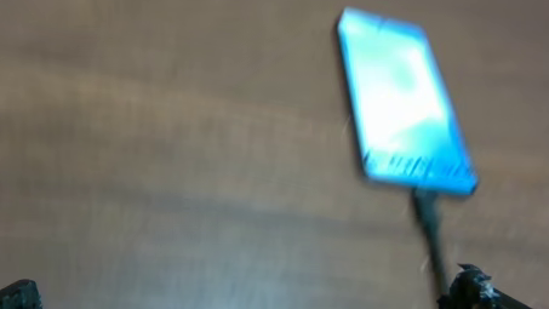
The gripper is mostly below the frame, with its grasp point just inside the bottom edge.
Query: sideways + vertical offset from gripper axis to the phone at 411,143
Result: Right 11.0 cm and down 2.4 cm.
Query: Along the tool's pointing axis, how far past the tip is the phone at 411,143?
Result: 15.2 cm.
